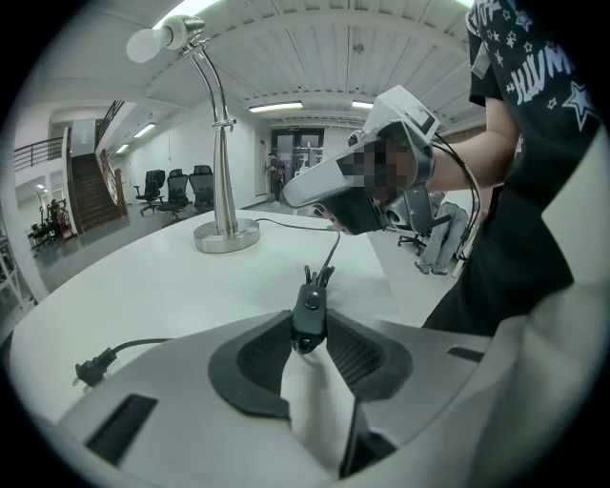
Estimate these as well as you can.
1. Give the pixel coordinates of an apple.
No apple in view, so I can't say.
